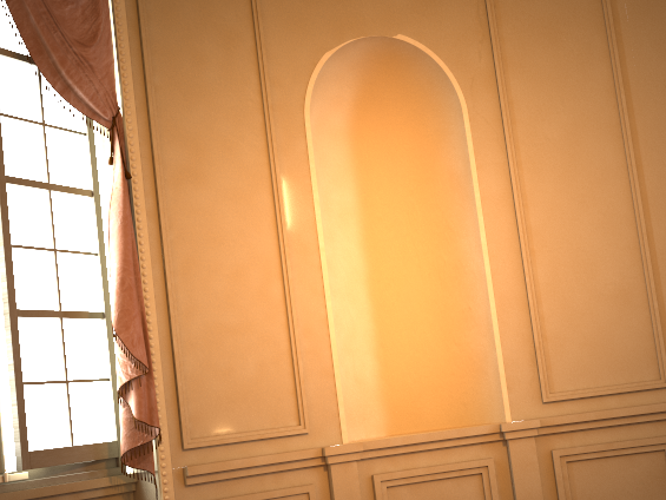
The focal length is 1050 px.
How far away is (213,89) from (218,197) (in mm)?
590

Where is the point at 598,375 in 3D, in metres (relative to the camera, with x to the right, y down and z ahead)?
(1.48, 0.70, 5.74)

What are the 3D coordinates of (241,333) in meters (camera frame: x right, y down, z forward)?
(-0.47, 0.43, 5.39)

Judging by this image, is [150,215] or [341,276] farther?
[341,276]

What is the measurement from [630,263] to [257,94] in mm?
2266

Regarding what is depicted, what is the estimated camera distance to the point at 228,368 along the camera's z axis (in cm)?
531

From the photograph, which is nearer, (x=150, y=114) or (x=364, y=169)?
(x=150, y=114)

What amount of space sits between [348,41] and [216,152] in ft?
3.45

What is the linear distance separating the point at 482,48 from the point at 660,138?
1.14m

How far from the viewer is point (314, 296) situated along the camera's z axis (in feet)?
18.4

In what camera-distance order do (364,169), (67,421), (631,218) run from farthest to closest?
(364,169), (631,218), (67,421)

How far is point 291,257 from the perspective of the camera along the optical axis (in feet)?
18.4

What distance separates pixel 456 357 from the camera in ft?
19.9

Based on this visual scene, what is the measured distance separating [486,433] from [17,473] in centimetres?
243

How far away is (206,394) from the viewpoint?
523 cm

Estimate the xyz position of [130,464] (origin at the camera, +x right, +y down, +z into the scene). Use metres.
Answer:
(-0.97, 1.03, 5.03)

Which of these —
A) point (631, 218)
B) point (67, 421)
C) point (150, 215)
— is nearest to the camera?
point (67, 421)

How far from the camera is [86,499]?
498cm

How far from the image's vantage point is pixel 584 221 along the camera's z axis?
588cm

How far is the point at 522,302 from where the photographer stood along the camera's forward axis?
5.82m

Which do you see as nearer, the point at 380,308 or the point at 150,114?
the point at 150,114

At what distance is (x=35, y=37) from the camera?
16.6 ft

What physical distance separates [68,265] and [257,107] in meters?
1.34
